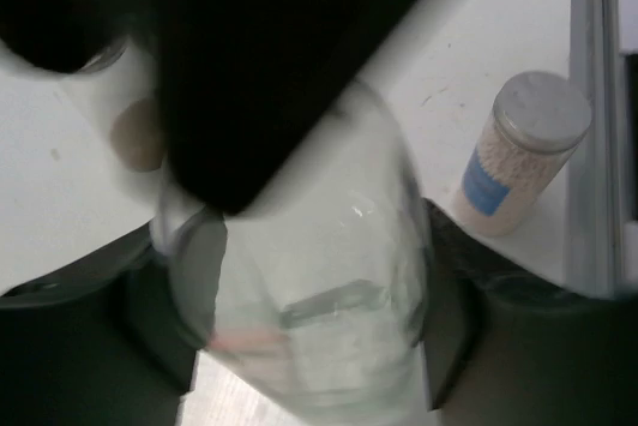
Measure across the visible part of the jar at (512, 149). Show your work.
Real size ≈ 5.6 cm
Opposite edges: (484, 130), (553, 178)
Size in pixels = √((553 − 484)² + (178 − 130)²) = 84 px
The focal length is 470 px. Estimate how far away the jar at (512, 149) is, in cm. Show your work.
Distance from the camera = focal length × real size / size in pixels = 470 × 5.6 / 84 = 31.3 cm
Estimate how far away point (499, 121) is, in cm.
30.0
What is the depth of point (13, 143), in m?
0.463
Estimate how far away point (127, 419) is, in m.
0.075
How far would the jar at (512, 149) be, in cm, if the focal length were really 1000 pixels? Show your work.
Distance from the camera = focal length × real size / size in pixels = 1000 × 5.6 / 84 = 66.7 cm
